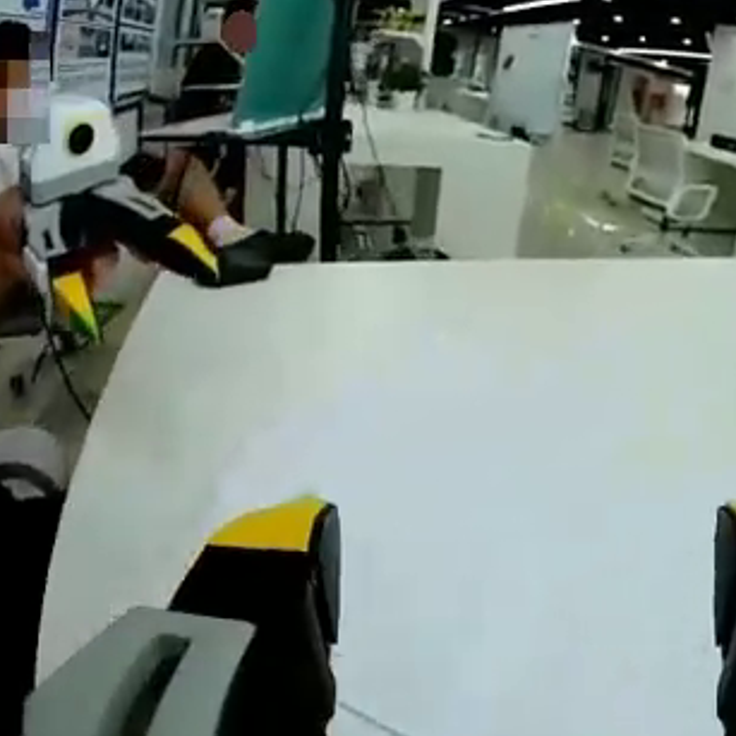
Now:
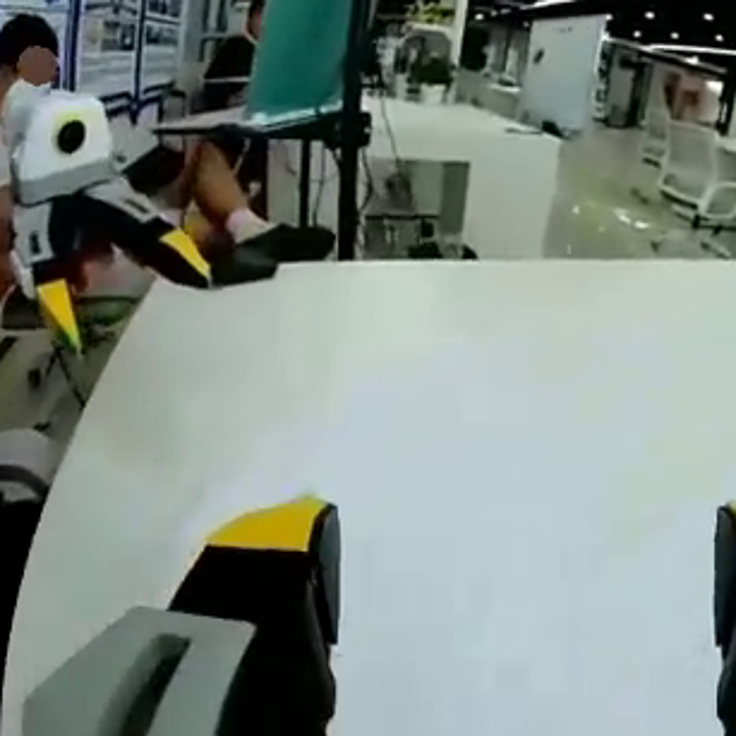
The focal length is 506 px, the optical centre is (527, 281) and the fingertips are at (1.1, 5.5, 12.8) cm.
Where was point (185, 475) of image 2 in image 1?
[188, 471]
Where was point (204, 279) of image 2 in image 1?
[212, 272]
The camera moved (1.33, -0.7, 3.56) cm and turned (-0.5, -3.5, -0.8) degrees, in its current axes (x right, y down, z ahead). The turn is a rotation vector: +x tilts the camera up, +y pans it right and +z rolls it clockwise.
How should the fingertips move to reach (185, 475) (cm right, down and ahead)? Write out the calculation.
In image 1: (188, 471)
Lens distortion: too large to triangulate
Depth by eye: about 24.6 cm
Right of the camera: about -21.4 cm
Down from the camera: about 12.2 cm
Offset = (right, down, depth) - fingertips = (-21.4, 12.2, 24.6) - (1.1, 5.5, 12.8) = (-22.5, 6.7, 11.8) cm
Between the fingers? no
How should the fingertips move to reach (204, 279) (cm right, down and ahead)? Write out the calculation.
In image 1: (212, 272)
Lens distortion: too large to triangulate
Depth by eye: about 26.0 cm
Right of the camera: about -19.4 cm
Down from the camera: about -0.1 cm
Offset = (right, down, depth) - fingertips = (-19.4, -0.1, 26.0) - (1.1, 5.5, 12.8) = (-20.5, -5.6, 13.2) cm
Between the fingers? no
